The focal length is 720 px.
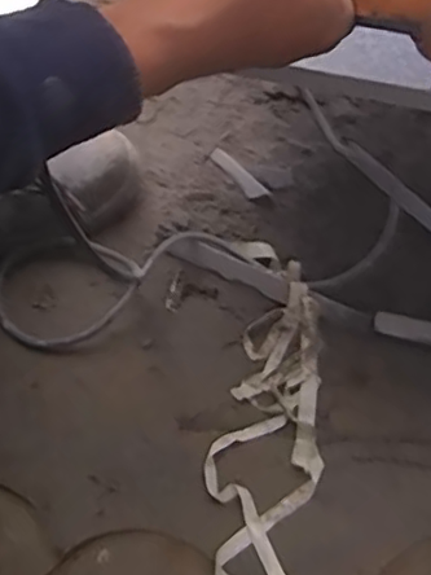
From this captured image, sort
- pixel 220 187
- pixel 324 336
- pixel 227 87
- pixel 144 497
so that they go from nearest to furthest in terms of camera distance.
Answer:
1. pixel 144 497
2. pixel 324 336
3. pixel 220 187
4. pixel 227 87

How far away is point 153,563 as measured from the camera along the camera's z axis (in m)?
0.528

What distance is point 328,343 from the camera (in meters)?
0.615

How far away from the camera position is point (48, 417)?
0.572m

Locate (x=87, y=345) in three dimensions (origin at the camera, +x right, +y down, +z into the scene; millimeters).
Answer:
(-108, 49, 609)

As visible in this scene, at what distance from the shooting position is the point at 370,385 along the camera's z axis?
59.8 centimetres

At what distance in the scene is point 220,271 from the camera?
64.5 centimetres

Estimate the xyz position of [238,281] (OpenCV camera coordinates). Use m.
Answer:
(0.020, -0.005, 0.641)

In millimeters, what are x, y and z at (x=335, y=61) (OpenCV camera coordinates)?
(82, -154, 498)

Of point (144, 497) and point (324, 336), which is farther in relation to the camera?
point (324, 336)

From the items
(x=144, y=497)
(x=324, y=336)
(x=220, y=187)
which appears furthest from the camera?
(x=220, y=187)

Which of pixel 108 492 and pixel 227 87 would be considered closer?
pixel 108 492

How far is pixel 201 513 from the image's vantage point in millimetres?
541

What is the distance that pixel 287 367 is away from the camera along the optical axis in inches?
23.89

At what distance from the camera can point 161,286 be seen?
641 millimetres

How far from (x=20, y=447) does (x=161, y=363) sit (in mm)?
130

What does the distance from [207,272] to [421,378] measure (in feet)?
0.658

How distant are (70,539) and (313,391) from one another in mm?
223

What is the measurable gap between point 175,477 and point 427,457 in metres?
0.194

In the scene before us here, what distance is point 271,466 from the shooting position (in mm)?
558

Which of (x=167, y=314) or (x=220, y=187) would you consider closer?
(x=167, y=314)

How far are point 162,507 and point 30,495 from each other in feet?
0.330

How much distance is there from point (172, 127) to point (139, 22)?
0.438 m
